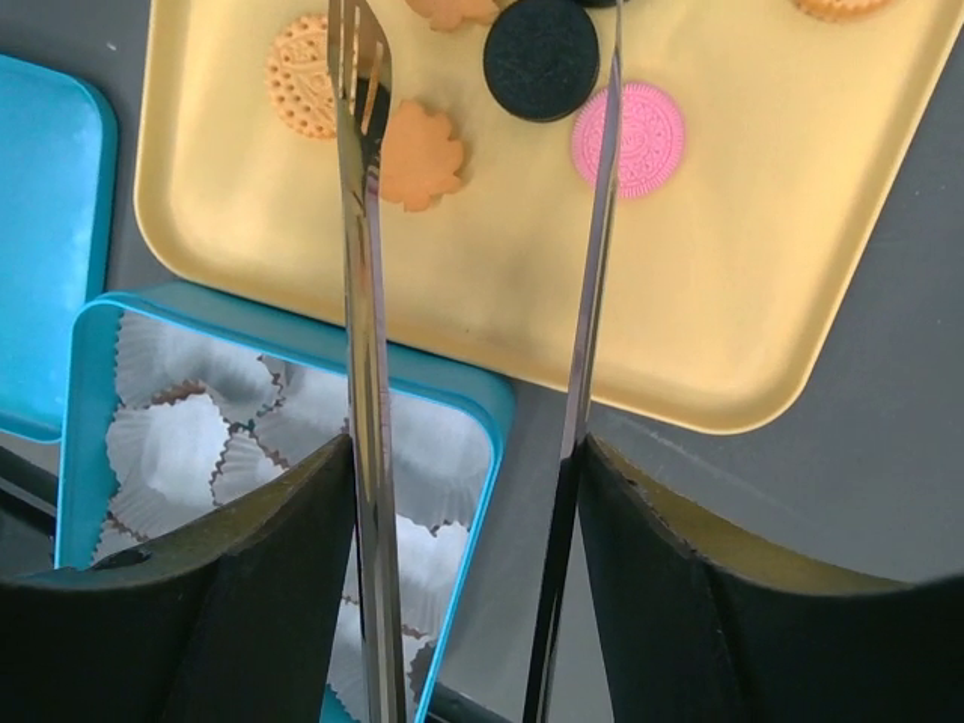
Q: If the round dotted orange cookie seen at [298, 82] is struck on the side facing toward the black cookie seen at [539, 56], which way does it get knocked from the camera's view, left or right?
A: left
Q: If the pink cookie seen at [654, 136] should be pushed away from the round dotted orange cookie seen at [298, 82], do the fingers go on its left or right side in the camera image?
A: left
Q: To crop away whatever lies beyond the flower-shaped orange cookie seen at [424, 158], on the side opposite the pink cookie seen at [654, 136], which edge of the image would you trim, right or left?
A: left
